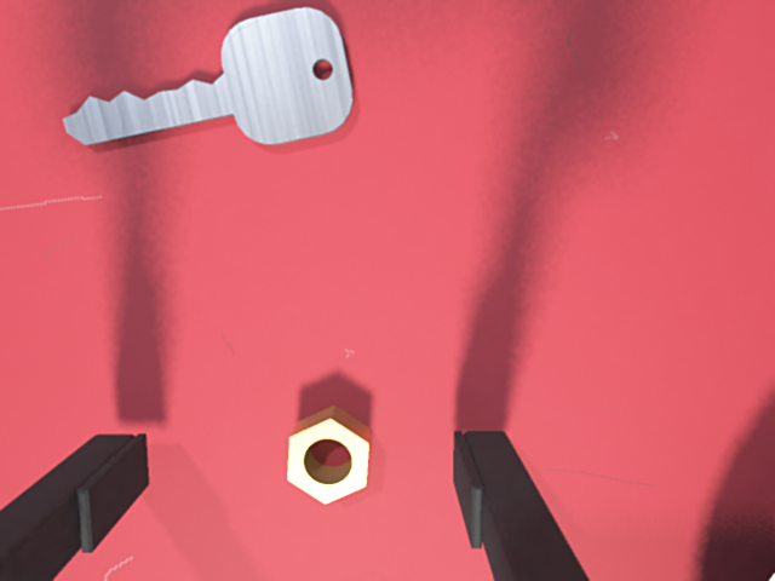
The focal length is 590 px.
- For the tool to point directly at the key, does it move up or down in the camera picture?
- up
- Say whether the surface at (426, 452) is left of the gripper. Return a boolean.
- false
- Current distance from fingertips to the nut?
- roughly 0.007m
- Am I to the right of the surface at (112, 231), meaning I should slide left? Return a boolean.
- true
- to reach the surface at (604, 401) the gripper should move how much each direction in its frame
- 0.065m to the right / 0.010m up / 0.005m forward
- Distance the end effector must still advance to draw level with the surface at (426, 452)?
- roughly 0.007m
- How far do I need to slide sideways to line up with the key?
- 0.010m to the left
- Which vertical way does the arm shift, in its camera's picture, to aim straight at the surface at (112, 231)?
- up
